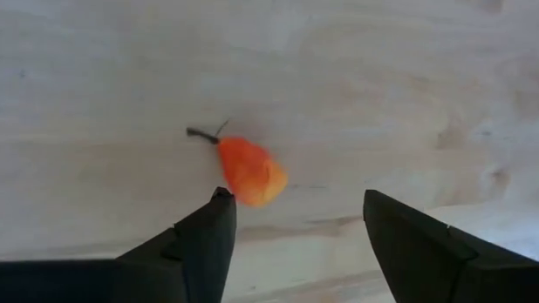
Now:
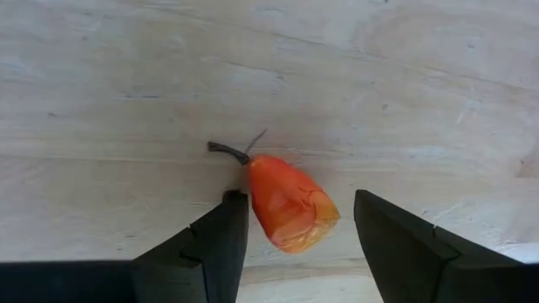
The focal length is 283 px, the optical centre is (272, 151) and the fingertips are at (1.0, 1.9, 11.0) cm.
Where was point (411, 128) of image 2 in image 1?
[345, 113]
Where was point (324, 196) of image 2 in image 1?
[277, 165]
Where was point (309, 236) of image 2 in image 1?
[265, 193]
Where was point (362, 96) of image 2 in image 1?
[303, 90]
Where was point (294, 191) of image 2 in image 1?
[254, 163]
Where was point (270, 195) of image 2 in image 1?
[236, 166]
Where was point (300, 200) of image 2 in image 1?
[259, 169]
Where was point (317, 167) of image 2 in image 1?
[273, 145]
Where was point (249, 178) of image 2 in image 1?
[219, 154]
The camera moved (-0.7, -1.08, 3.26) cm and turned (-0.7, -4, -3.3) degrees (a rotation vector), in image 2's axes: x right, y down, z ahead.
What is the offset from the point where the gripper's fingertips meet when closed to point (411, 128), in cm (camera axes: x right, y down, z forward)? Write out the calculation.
In image 1: (345, 113)
Lens distortion: small
Corrected for the turn = (345, 113) rotated by (0.7, 4, 3.3) degrees = (369, 114)
Shift in x = 369 - 411 = -42 px
Pixels from centre = 369 - 272 = 97 px
Depth = (focal length · move right - pixels from centre · move ahead) / shift = (283 · (-0.7) - 97 · 3.26) / (-42) = (-198.1 - 316.22) / (-42) = -514.32 / (-42) = 12.2 cm
Right of the camera = (x - centre x) · depth / focal length = (411 - 272) · 12.2 / 283 = 6.0 cm
Down from the camera = (y - centre y) · depth / focal length = (128 - 151) · 12.2 / 283 = -1.0 cm
From the fingertips = (right, down, depth) - fingertips = (6.0, -1.0, 12.2) - (1.0, 1.9, 11.0) = (5.0, -2.9, 1.2) cm
Is that point where the fingertips would close? no
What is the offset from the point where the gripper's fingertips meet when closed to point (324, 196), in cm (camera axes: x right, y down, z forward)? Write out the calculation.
In image 1: (277, 165)
Lens distortion: small
Corrected for the turn = (277, 165) rotated by (0.7, 4, 3.3) degrees = (296, 162)
Shift in y = 162 - 196 = -34 px
Pixels from centre = 162 - 151 = 11 px
Depth = (focal length · move down - pixels from centre · move ahead) / shift = (283 · (-1.08) - 11 · 3.26) / (-34) = (-305.64 - 35.86) / (-34) = -341.5 / (-34) = 10.0 cm
Right of the camera = (x - centre x) · depth / focal length = (324 - 272) · 10.0 / 283 = 1.8 cm
Down from the camera = (y - centre y) · depth / focal length = (196 - 151) · 10.0 / 283 = 1.6 cm
From the fingertips = (right, down, depth) - fingertips = (1.8, 1.6, 10.0) - (1.0, 1.9, 11.0) = (0.8, -0.3, -1.0) cm
Is that point where the fingertips would close? yes
